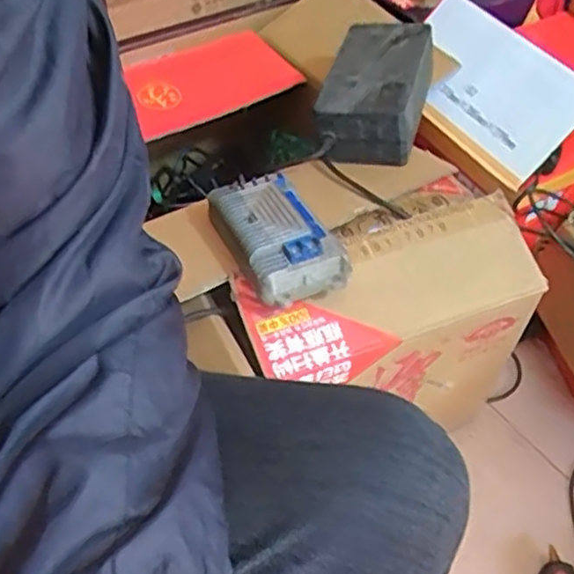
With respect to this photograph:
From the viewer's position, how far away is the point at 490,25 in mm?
850

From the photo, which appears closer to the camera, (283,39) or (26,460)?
(26,460)

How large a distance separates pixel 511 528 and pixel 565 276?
1.018 feet

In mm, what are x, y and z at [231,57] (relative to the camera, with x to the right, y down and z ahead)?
(-79, -323, 996)

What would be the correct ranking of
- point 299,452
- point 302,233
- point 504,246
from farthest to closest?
point 504,246 → point 302,233 → point 299,452

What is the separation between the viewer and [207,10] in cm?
93.1

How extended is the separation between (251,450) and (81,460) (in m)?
0.09

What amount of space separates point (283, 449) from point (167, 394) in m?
0.06

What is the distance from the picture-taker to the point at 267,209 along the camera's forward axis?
2.170ft

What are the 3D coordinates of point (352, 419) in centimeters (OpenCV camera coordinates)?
(3.3, 6.6, 34.4)

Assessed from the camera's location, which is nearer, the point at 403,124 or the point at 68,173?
the point at 68,173

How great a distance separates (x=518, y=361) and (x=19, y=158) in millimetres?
856

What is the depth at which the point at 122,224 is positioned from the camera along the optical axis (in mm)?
312

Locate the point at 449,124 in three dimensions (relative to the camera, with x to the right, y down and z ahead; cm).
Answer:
(19.8, -19.7, 84.9)

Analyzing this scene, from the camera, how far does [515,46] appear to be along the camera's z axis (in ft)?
2.71

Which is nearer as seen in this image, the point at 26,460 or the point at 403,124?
the point at 26,460

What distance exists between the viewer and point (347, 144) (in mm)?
768

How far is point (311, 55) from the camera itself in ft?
3.18

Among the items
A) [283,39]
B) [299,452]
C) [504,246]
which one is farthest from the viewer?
[283,39]

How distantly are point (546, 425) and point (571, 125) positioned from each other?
1.308ft

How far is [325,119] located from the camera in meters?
0.74

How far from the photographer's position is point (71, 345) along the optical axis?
0.985 feet

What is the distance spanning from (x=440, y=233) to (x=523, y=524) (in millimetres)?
392
